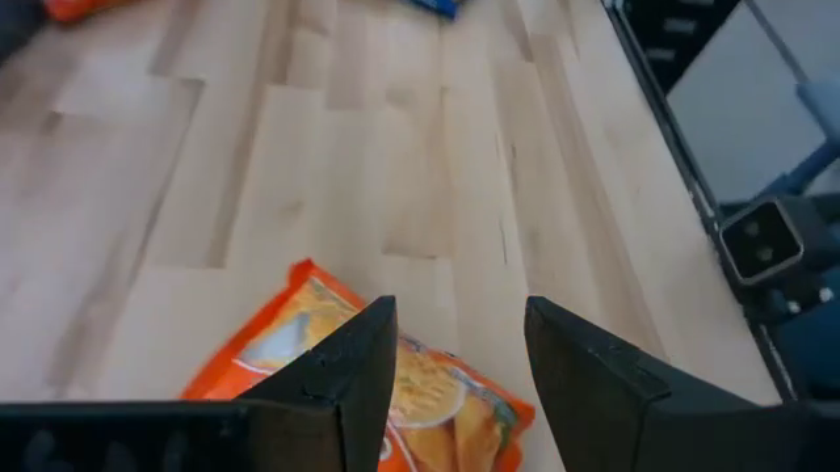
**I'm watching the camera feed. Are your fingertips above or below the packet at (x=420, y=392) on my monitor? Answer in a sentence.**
In the photo, the fingertips are above the packet at (x=420, y=392).

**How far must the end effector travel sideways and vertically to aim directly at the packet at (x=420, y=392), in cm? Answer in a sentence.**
Shift 1.2 centimeters left and 6.7 centimeters down.

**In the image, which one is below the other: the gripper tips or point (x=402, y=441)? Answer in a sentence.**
Point (x=402, y=441) appears below the gripper tips in the image.

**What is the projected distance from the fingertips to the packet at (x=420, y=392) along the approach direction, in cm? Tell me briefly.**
Looks like 5.0 centimeters.

